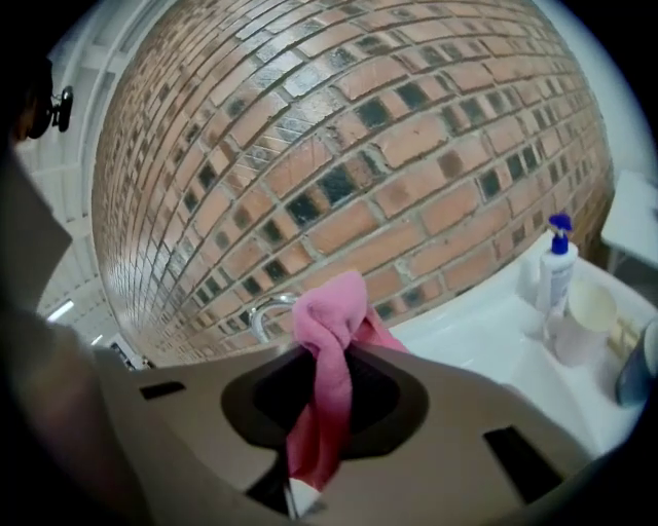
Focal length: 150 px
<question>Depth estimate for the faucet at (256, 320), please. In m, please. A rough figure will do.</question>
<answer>0.23</answer>
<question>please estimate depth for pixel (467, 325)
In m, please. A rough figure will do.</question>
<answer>0.23</answer>
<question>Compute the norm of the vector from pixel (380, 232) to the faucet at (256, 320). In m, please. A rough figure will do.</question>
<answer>0.25</answer>
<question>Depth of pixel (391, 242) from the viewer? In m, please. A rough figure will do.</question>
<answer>0.25</answer>
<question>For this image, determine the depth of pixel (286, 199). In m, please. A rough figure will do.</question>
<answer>0.24</answer>
